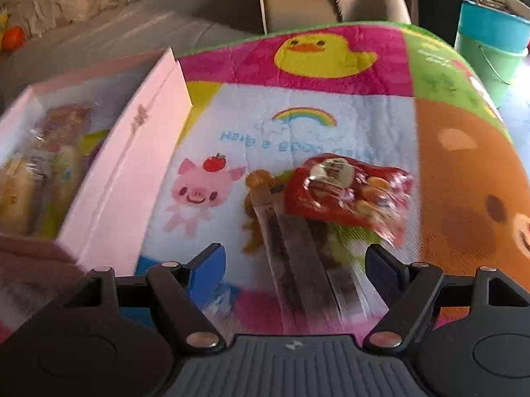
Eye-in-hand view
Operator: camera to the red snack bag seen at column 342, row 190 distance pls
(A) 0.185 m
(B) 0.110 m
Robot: A
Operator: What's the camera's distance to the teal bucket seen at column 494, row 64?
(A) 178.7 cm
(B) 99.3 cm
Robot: B
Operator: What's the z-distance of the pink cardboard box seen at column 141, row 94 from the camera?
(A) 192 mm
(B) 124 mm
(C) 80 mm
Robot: A
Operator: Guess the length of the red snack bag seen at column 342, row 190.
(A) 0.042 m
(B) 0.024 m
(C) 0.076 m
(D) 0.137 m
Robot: C
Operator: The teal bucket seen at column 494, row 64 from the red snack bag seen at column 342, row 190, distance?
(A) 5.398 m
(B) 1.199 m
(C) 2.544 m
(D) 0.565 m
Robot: B
